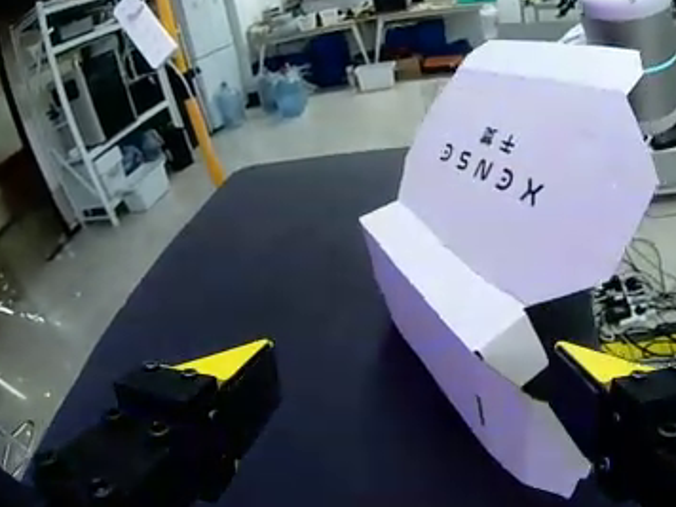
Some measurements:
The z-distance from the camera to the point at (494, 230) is 240 millimetres.
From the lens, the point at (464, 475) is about 290 millimetres away.
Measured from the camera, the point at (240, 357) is 105 millimetres away.
